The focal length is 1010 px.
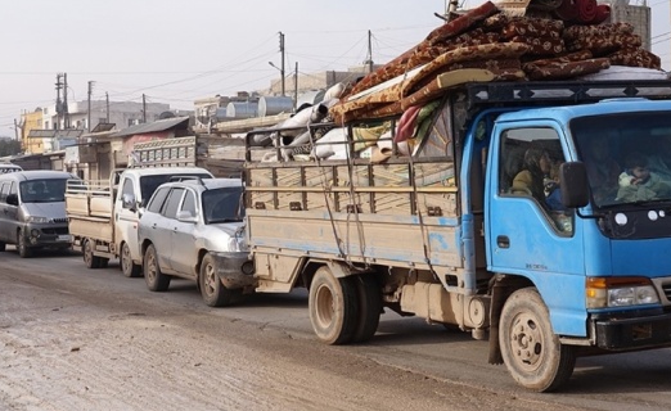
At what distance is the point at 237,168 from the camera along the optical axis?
27.8 metres

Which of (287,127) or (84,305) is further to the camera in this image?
(84,305)

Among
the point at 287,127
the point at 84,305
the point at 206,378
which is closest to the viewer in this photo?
the point at 206,378

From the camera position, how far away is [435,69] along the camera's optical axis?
8727mm

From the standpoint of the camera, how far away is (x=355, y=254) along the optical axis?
403 inches

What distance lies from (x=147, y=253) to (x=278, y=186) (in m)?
5.63

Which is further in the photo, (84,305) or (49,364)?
(84,305)

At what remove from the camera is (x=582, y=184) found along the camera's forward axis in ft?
23.7

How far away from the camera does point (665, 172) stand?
301 inches

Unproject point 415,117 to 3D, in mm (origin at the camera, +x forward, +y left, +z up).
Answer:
(9022, -716, 785)

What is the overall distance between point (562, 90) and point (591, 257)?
1.90 m

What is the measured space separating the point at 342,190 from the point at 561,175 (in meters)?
3.43

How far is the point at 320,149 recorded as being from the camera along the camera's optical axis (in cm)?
1094

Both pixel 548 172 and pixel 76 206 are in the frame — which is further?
pixel 76 206

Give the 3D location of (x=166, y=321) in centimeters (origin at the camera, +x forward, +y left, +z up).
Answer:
(1269, 213, -147)

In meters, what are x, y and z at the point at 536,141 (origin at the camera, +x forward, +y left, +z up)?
(7.96, -1.58, 0.50)

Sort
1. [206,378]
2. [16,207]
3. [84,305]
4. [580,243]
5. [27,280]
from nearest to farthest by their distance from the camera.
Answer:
[580,243] < [206,378] < [84,305] < [27,280] < [16,207]

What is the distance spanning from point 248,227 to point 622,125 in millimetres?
5855

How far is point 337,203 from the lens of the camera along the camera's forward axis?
412 inches

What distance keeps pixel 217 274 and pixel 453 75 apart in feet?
21.3

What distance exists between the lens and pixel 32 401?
8.18m

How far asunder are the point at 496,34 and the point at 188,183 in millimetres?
7754

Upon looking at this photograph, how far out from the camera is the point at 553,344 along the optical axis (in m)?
7.72
